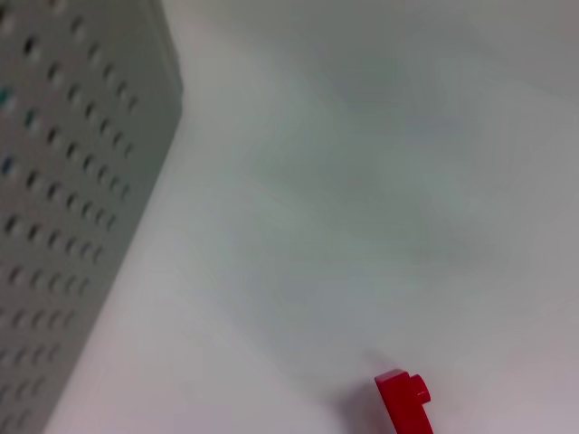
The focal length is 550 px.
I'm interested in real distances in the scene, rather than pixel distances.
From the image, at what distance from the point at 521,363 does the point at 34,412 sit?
162 millimetres

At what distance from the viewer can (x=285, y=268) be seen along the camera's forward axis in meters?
0.203

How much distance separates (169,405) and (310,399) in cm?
5.0

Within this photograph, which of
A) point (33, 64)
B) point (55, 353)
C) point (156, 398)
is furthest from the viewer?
point (156, 398)

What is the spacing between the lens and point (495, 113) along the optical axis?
21.1cm

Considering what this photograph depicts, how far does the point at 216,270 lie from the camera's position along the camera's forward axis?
0.665 feet

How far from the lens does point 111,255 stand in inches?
6.99

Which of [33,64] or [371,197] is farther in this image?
[371,197]

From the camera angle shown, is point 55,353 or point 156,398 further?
point 156,398

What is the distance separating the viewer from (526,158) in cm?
20.8

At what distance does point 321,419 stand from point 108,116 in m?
0.126

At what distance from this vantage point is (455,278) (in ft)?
0.663

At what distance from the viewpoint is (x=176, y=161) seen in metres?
0.209

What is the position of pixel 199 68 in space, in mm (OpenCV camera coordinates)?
(-33, -59, 214)

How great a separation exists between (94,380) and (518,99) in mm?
187

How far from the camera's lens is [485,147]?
8.23 inches

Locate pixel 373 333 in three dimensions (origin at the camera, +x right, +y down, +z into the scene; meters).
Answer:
(0.032, 0.041, 0.199)

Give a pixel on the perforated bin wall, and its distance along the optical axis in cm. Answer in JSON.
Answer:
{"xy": [63, 227], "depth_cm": 13.5}
